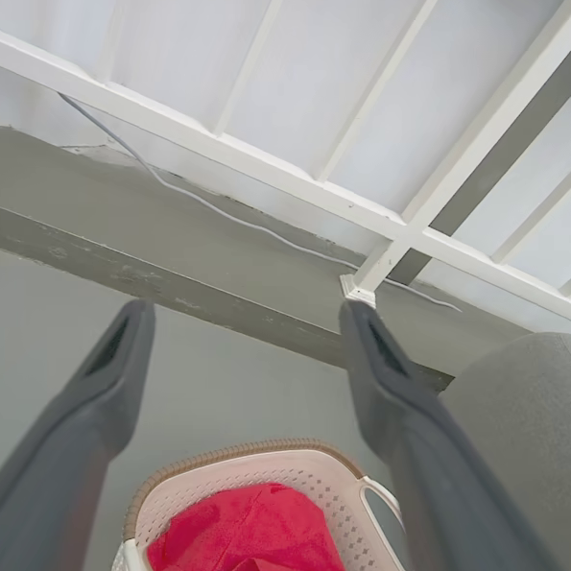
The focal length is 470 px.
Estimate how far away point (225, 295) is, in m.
0.79
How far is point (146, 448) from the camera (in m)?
0.59
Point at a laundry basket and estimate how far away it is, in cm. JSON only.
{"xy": [301, 463], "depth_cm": 53.7}
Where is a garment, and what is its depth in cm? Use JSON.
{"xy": [246, 540], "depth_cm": 47.4}
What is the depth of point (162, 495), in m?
0.44
